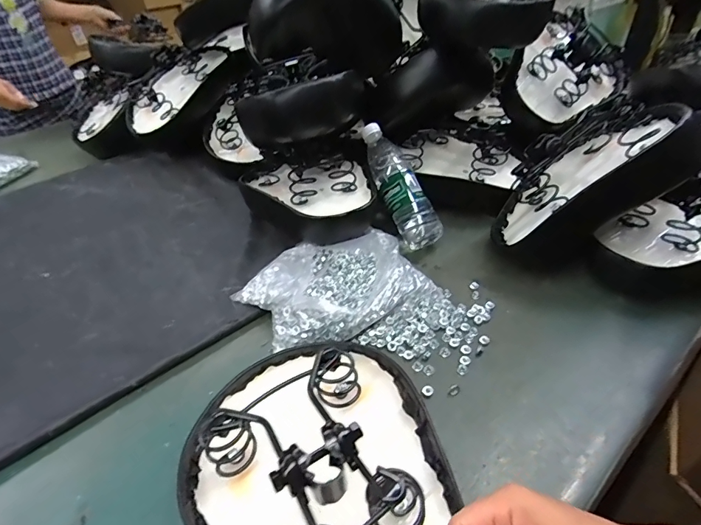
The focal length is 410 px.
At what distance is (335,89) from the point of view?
56.2 centimetres

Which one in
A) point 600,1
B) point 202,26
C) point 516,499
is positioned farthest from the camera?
point 600,1

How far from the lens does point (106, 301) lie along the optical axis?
1.941 feet

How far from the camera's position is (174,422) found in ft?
1.515

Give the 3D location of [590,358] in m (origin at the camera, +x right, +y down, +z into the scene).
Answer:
(0.296, 0.119, 0.507)

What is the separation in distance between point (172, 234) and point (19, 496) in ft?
1.359

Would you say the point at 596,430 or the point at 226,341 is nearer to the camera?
the point at 596,430

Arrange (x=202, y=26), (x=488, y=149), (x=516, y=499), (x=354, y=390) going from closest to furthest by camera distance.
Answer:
(x=516, y=499)
(x=354, y=390)
(x=488, y=149)
(x=202, y=26)

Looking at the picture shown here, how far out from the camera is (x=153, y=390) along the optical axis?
0.490 metres

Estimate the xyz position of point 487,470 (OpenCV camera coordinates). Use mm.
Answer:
(136, 206, 408)

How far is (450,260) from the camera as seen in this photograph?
0.646m

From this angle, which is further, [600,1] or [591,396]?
[600,1]

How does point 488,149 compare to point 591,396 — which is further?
point 488,149

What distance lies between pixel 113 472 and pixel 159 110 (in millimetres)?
705

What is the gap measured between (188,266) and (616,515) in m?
0.719

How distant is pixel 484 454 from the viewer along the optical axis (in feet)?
1.375

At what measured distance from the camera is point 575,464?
404 mm

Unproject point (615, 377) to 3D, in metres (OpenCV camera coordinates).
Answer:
(0.313, 0.136, 0.486)

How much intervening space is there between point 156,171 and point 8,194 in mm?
306

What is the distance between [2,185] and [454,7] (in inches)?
39.40

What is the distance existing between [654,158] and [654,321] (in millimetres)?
212

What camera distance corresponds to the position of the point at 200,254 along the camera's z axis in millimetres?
671

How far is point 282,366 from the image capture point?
0.451 meters
